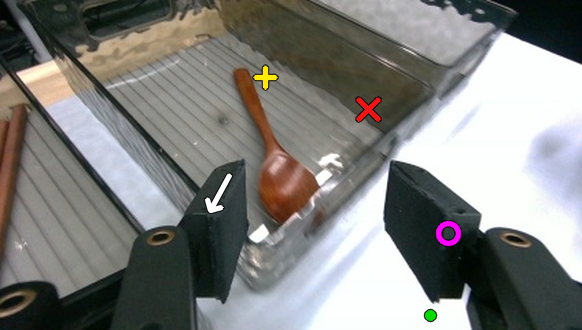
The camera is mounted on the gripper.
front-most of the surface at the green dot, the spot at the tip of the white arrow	the spot at the tip of the white arrow
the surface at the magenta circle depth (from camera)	0.07 m
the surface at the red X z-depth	0.25 m
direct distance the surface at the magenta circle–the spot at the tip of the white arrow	0.06 m
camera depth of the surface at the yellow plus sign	0.30 m
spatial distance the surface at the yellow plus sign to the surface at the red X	0.11 m
